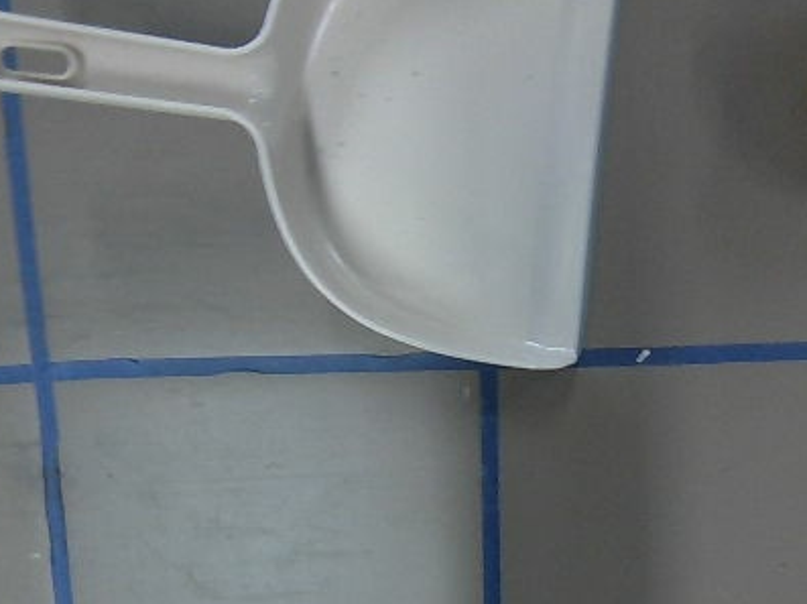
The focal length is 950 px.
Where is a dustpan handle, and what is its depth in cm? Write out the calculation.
Position in the image: (88, 64)
Edges: (103, 103), (113, 30)
Span in pixels = √((113 − 103)² + (103 − 30)²) = 74 px
True span ≈ 3.1 cm
Depth = focal length × true span ÷ span in pixels = 950 × 3.1 ÷ 74 = 39.8 cm
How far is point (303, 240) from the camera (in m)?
0.461
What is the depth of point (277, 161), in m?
0.444
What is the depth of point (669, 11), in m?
0.474
